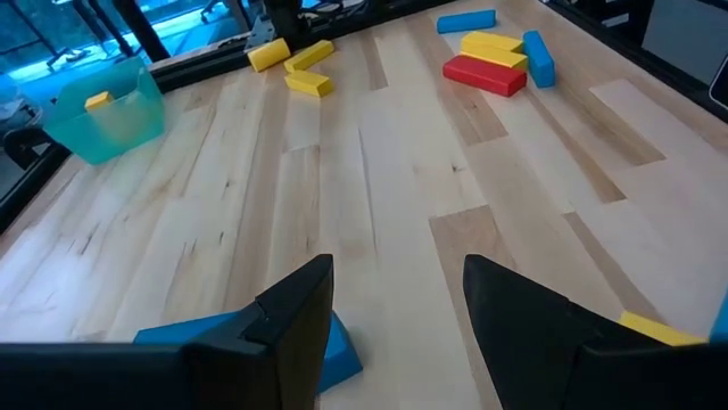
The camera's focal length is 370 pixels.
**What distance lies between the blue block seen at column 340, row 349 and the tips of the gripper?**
10.5 cm

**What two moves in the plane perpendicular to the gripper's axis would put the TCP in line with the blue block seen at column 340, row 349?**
left by 2.4 cm, down by 8.2 cm

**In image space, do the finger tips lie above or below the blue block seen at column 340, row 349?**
above

